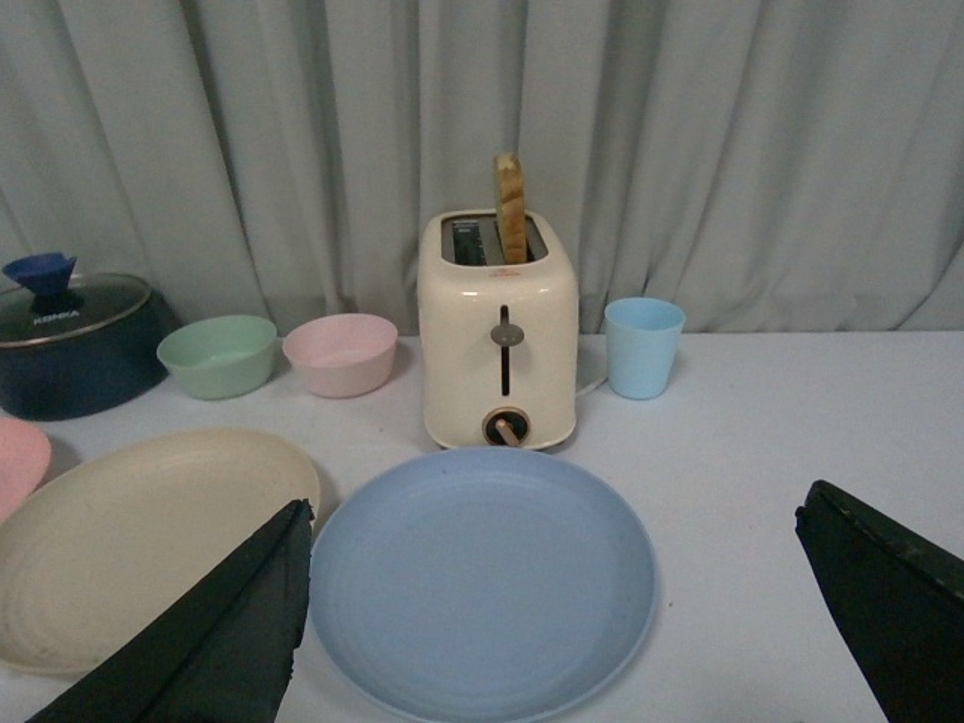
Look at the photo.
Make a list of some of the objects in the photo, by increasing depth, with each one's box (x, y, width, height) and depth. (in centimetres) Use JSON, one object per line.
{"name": "blue plate", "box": [310, 447, 347, 276], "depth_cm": 40.2}
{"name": "beige plate", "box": [0, 428, 321, 247], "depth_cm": 43.8}
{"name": "cream toaster", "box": [417, 209, 161, 240], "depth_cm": 43.9}
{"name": "bread slice", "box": [494, 154, 33, 111], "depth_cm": 49.2}
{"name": "pink bowl", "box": [0, 417, 51, 104], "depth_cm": 52.7}
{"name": "light blue cup", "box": [606, 297, 79, 102], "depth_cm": 56.1}
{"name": "dark blue cooking pot", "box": [0, 274, 178, 146], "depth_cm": 57.0}
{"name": "pink bowl", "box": [283, 313, 115, 85], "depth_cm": 67.7}
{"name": "green bowl", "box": [157, 315, 120, 84], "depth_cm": 67.9}

